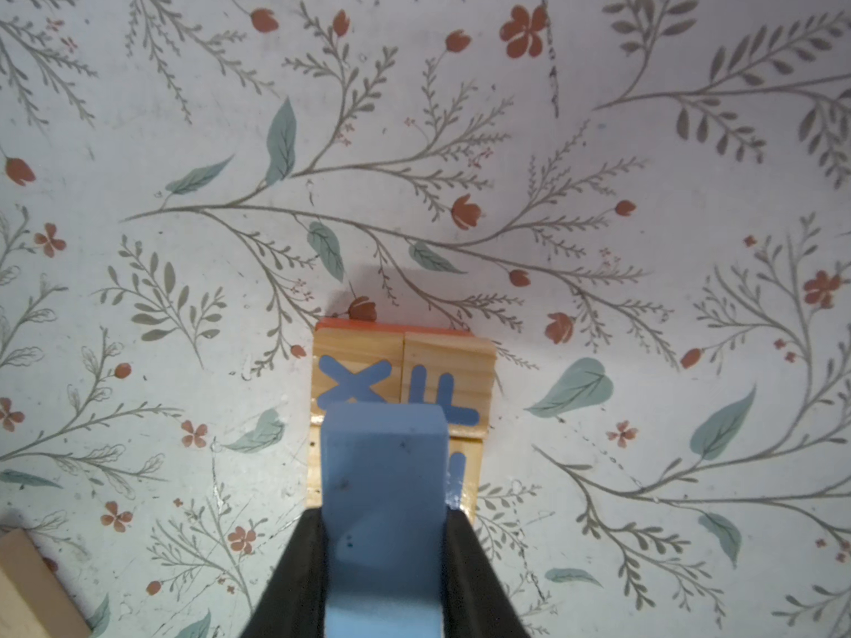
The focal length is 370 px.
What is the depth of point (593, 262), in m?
0.142
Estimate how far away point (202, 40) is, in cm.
13.6
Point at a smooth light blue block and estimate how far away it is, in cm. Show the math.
Pixel: (383, 443)
Edge pixels: (326, 532), (443, 532)
Size in the image = 443 - 326 = 117 px
True size ≈ 2.7 cm
Distance from the camera = focal length * true size / size in the image = 370 * 2.7 / 117 = 8.5 cm
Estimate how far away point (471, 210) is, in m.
0.141
